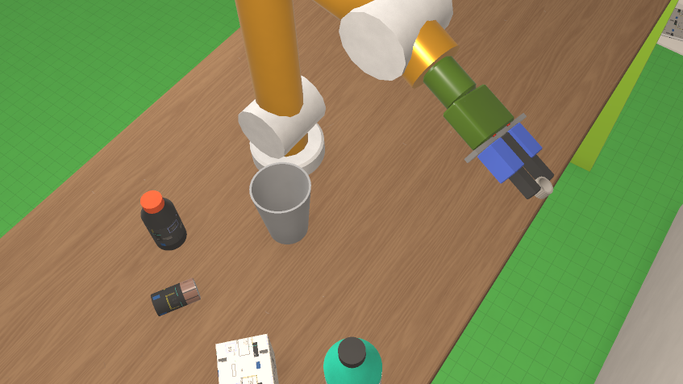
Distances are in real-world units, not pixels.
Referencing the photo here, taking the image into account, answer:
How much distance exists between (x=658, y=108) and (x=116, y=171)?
1634 millimetres

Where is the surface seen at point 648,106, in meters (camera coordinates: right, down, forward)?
(0.954, -0.267, 1.912)

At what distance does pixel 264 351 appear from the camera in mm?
758

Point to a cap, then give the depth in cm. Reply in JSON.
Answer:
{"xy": [544, 187], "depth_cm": 68.9}

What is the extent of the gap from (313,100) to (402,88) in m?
0.23

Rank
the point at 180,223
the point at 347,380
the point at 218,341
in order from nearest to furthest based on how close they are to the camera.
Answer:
the point at 347,380
the point at 218,341
the point at 180,223

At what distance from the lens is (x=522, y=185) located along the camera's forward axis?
667 mm

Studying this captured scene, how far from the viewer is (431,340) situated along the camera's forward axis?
835 mm

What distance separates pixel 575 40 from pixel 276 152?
0.61 meters

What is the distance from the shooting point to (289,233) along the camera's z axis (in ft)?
2.92

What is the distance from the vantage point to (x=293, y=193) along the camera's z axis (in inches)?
36.15

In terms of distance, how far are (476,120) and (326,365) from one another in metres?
0.32

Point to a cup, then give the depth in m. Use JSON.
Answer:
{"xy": [282, 195], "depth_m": 0.924}

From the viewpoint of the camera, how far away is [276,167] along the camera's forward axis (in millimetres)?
877

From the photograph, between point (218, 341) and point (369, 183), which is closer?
point (218, 341)

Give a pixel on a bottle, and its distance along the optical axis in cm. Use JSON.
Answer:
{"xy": [353, 369], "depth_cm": 66.6}

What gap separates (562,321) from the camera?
153.6 cm

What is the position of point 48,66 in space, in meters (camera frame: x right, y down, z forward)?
(-0.996, -0.427, 2.101)

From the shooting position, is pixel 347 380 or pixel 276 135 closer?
pixel 347 380

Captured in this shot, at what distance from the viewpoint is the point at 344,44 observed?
0.72 meters
